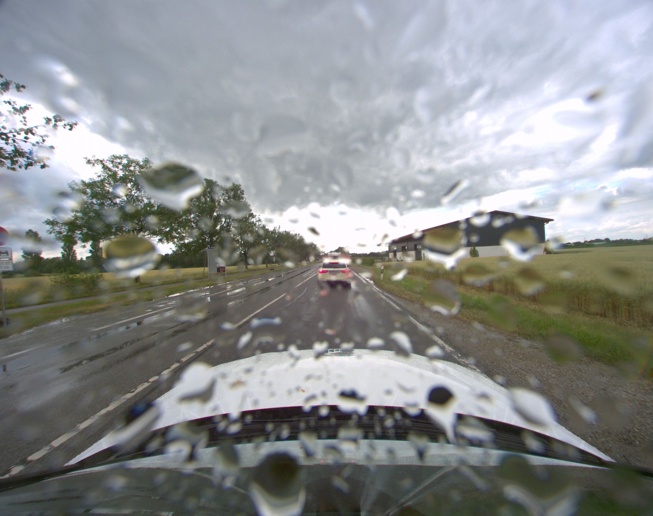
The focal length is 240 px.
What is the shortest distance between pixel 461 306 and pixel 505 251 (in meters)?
57.5

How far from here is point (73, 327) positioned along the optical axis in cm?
676

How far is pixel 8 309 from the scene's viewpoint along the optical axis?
11652mm

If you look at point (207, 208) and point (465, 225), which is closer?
point (207, 208)

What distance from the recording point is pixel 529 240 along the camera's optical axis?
53.1m

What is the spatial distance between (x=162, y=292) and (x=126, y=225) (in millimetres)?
8893

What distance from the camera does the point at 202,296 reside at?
1220 cm

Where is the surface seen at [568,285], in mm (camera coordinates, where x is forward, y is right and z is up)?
(7566, 7370, -869)

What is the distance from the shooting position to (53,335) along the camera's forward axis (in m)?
5.91

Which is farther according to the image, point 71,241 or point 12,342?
point 71,241

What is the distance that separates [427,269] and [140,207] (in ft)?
75.8

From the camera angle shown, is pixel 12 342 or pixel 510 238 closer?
pixel 12 342

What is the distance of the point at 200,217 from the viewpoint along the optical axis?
32.8 metres

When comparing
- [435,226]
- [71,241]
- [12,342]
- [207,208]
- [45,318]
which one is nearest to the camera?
[12,342]

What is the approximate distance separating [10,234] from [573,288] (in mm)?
16767

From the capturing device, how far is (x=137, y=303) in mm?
11553

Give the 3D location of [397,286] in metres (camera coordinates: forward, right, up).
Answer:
(11.17, 3.02, -1.36)

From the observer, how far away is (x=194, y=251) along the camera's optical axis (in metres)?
30.3

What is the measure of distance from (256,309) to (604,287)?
9505 millimetres

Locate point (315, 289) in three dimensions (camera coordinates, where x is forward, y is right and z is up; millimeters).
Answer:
(12275, -800, -1609)

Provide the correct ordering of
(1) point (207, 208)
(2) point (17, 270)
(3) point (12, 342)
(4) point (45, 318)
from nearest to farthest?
(3) point (12, 342), (2) point (17, 270), (4) point (45, 318), (1) point (207, 208)

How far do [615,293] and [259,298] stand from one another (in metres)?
10.6

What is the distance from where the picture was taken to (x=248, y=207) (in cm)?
3409
